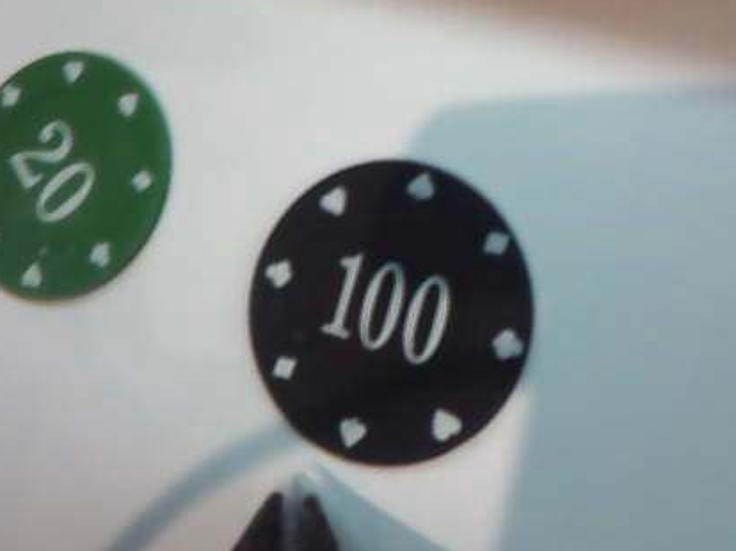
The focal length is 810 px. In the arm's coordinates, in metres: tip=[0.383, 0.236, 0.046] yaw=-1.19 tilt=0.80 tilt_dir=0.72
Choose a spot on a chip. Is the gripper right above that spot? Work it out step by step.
Chip: pixel (393, 311)
Where the gripper would land: (332, 481)
Error right in the image: about 0.009 m
Error up in the image: about 0.022 m
Image right, in the arm's axes = (cos(yaw), sin(yaw)) = (cos(-1.19), sin(-1.19)) = (0.372, -0.928)
Image up, in the arm's axes = (-sin(yaw), cos(yaw)) = (0.928, 0.372)
Move = error right * image right + error up * image up = 0.009 * (0.372, -0.928) + 0.022 * (0.928, 0.372) = (0.024, 0.000) m
New position = tip + move = (0.383, 0.236) + (0.024, 0.000) = (0.407, 0.236) m
Length of the move = sqrt(0.024^2 + 0.000^2) = 0.024 m
Lined up (within 0.02 m)? 0.024 >= 0.02, so no
